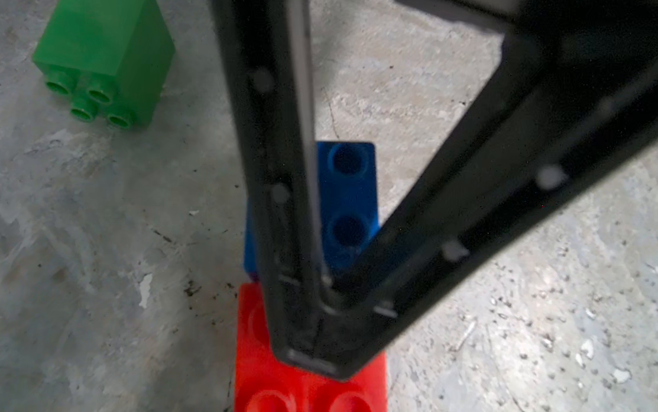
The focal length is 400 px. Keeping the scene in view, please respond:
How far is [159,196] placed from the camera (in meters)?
0.155

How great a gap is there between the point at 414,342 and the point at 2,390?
5.68 inches

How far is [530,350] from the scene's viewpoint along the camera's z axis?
146 millimetres

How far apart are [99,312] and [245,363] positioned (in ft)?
0.293

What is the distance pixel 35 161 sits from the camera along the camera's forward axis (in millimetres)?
156

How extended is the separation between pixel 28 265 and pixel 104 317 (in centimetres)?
3.7

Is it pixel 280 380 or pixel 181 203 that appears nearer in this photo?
pixel 280 380

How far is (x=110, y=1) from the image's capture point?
144 millimetres

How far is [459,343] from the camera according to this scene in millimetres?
145

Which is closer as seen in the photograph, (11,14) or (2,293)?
(2,293)

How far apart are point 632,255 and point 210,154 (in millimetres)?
169

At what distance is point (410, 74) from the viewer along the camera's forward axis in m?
0.180

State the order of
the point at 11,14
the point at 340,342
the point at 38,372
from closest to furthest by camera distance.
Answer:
the point at 340,342 → the point at 38,372 → the point at 11,14

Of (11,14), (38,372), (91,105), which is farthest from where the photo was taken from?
(11,14)

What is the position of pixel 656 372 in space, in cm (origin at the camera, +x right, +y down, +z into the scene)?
(11.4, 5.4, 14.7)

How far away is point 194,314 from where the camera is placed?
0.466 ft

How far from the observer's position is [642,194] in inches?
6.59

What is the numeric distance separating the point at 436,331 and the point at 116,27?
155 millimetres

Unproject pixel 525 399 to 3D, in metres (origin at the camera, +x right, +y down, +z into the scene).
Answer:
(0.067, 0.062, 0.141)

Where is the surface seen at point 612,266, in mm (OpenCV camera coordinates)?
(107, 21, 158)

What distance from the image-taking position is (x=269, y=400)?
8.0 centimetres

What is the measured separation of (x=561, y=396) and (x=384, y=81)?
131 mm

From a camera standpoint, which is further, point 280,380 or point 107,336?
point 107,336
